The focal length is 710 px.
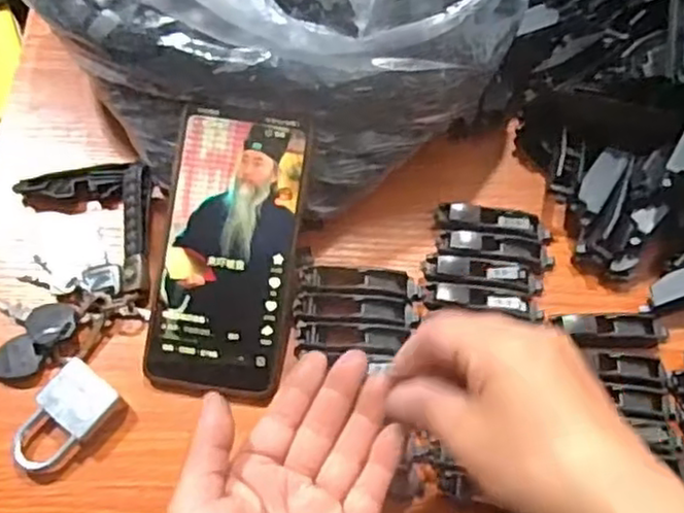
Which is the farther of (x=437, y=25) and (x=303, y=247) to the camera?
(x=303, y=247)

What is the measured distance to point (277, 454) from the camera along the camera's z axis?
1.099 ft

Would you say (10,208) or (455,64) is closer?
(455,64)

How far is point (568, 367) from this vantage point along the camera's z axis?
280 mm

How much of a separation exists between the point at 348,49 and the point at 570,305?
20.9 cm

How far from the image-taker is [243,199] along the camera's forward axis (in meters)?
0.418

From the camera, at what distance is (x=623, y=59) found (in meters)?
0.443

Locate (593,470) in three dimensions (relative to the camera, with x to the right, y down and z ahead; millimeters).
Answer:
(91, 78, 259)

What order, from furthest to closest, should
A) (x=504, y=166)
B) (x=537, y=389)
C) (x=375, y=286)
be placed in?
(x=504, y=166) > (x=375, y=286) > (x=537, y=389)

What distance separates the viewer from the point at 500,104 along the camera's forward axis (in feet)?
1.643

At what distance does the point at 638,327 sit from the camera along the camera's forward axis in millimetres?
436

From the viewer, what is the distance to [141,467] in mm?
408

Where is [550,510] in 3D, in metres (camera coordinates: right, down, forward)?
(0.077, 0.093, 0.262)

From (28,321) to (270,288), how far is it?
0.145m

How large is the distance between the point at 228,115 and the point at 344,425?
197 millimetres

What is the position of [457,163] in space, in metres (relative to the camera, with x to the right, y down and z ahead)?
(0.083, -0.067, 0.510)

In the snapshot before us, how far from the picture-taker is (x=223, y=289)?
0.416 meters

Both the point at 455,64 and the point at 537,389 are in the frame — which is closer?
the point at 537,389

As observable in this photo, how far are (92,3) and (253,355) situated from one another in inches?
9.05

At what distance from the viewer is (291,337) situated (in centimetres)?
43.3

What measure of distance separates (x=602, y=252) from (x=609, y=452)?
0.677 feet

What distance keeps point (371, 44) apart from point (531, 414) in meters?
0.222

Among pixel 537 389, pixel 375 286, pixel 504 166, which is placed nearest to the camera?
pixel 537 389
